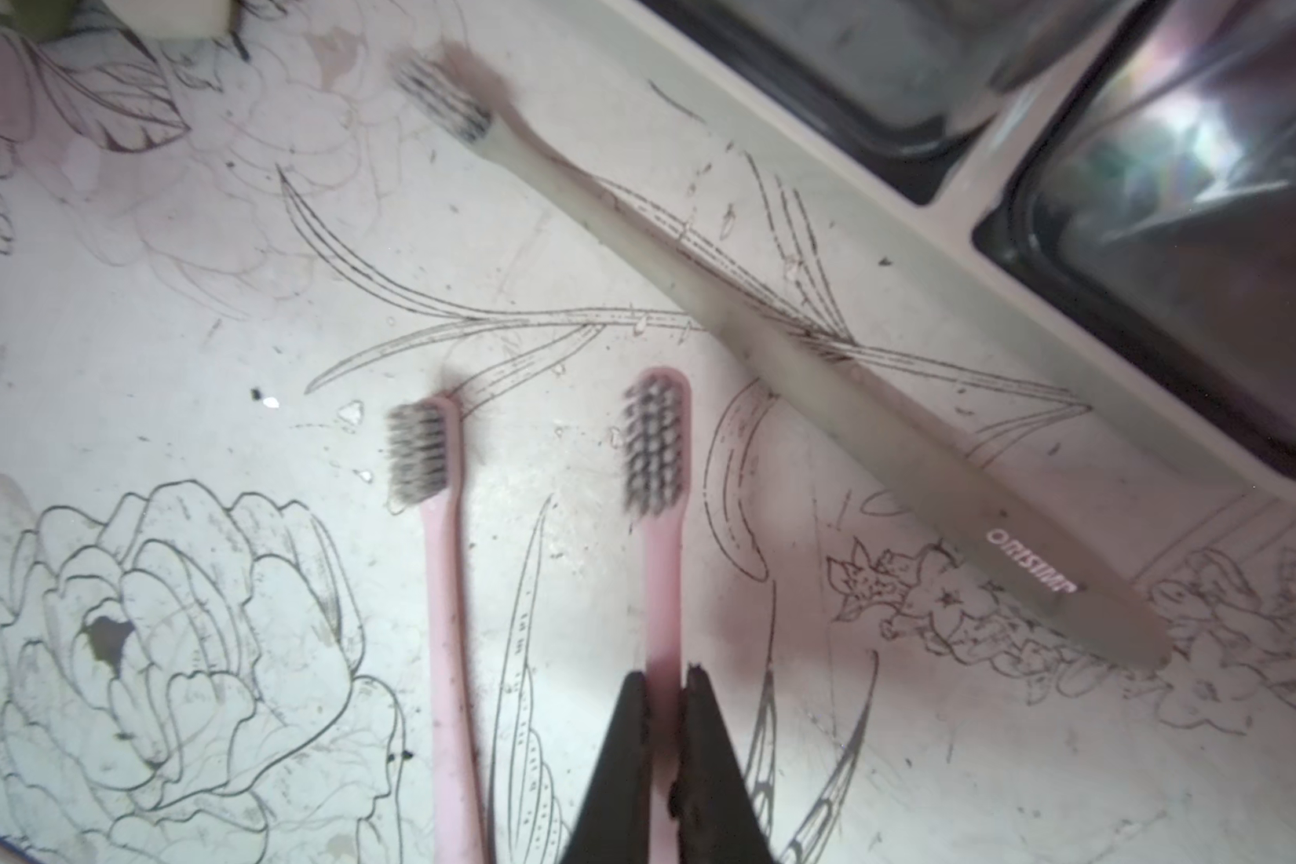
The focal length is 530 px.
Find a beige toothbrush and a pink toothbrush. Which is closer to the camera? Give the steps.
Beige toothbrush: pixel (775, 339), depth ≈ 10.6 cm
Pink toothbrush: pixel (657, 462), depth ≈ 8.3 cm
Depths: 8.3 < 10.6
Closer: pink toothbrush
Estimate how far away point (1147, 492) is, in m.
0.105
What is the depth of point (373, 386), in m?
0.124
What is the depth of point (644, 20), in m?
0.092
